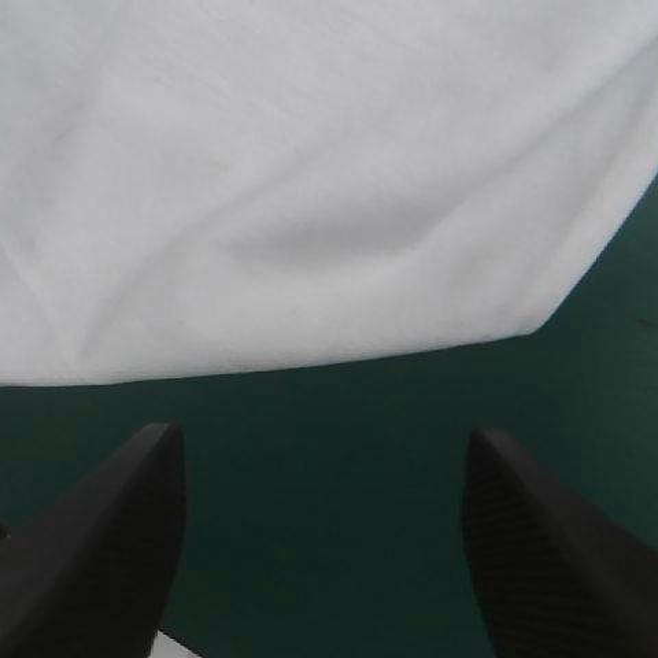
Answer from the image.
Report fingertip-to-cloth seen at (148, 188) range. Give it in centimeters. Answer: 11.2 cm
